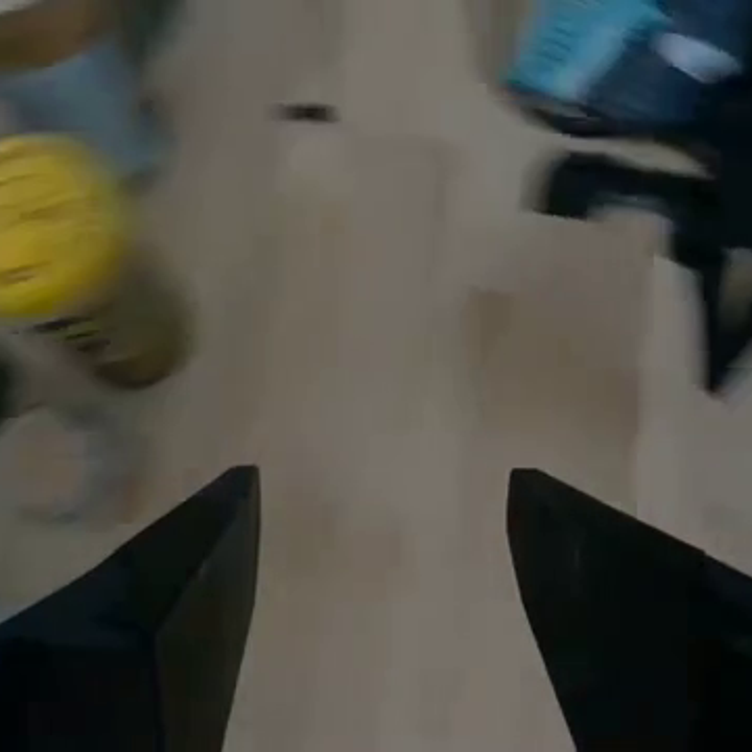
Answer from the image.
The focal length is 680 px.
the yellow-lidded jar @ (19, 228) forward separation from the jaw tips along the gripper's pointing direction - 7.2 cm
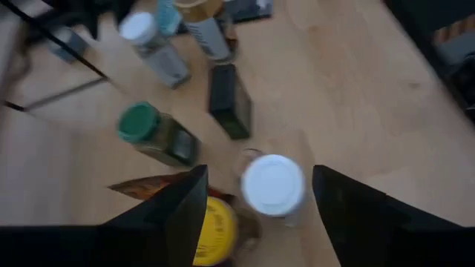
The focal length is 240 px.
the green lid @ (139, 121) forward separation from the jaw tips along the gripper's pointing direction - 12.9 cm
